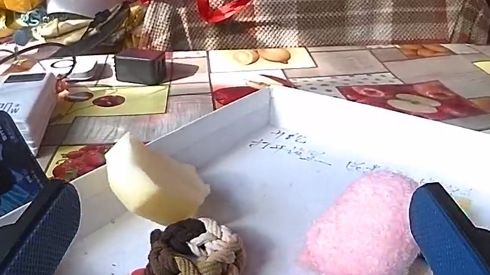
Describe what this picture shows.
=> A white open tray with handwriting inside holds a pink fuzzy object, a pale yellow chunk and a knotted rope ball, on a table with a fruit-patterned cloth, with two blue gripper fingers at the lower edges.
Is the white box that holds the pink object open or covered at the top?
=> Open
What is the maximum extent of the object near 152,182, in centimetres? Answer in JSON.
=> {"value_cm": 6.5}
Ranking the white tray near 392,120 and the object near 152,182 by distance from the camera, which comes out farther? Answer in JSON.
=> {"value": "white tray"}
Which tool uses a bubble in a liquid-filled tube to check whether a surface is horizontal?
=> A spirit level
distance from camera to the pink fluffy plush near 363,240, in centimetres? Answer in JSON.
=> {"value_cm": 20.6}
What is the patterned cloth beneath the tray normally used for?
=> Covering and protecting a table
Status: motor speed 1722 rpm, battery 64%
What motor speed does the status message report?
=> The reported motor speed is 1722 rpm.
